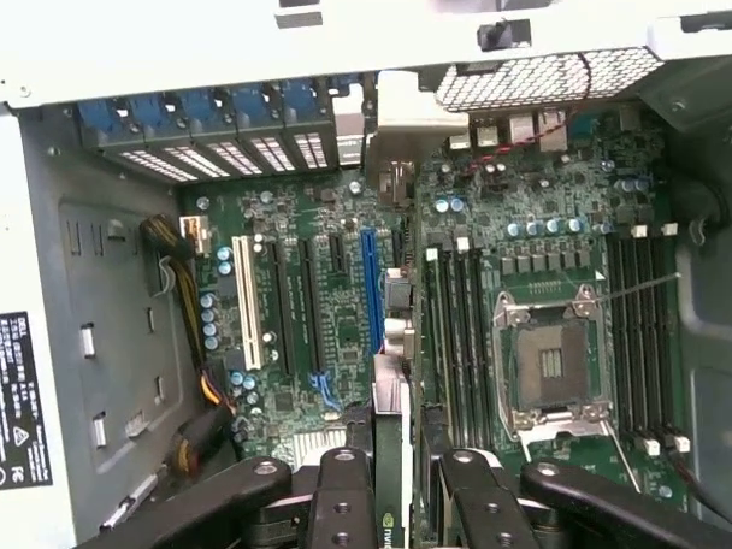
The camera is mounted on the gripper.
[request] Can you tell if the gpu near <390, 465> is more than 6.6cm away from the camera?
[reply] Yes.
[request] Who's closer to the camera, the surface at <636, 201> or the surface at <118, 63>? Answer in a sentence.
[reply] Between the surface at <636, 201> and the surface at <118, 63>, the one closer to the camera is the surface at <118, 63>.
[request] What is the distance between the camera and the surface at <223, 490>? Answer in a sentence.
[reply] From where the picture was taken, the surface at <223, 490> is about 9.0cm away.
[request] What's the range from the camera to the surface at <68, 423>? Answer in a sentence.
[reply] The picture puts the surface at <68, 423> at a depth of 17.6cm.
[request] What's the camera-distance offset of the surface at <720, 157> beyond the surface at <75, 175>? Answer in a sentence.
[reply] With the surface at <75, 175> set to zero depth, the surface at <720, 157> sits at 7.6cm.
